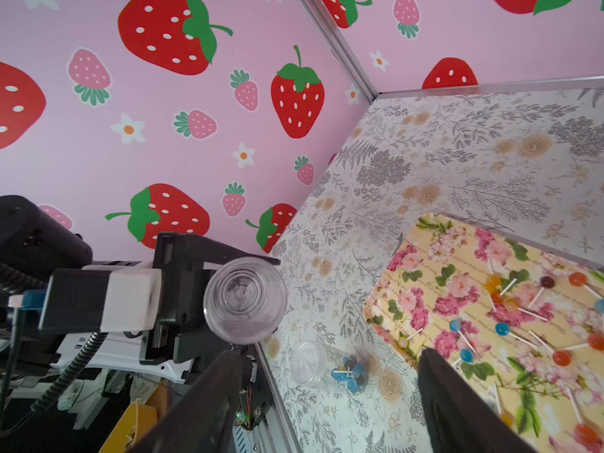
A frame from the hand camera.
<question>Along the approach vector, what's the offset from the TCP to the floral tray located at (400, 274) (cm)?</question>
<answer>30.2 centimetres</answer>
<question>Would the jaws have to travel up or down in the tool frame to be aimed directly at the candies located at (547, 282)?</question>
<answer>down</answer>
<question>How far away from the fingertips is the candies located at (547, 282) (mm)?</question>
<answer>346 millimetres</answer>
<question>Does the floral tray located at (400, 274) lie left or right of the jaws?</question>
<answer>right</answer>
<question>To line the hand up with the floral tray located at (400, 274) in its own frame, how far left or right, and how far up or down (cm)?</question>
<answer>right by 12.6 centimetres, down by 19.0 centimetres</answer>
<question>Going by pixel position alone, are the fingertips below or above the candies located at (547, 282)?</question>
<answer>below</answer>
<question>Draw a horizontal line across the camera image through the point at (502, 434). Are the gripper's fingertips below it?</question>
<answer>no</answer>
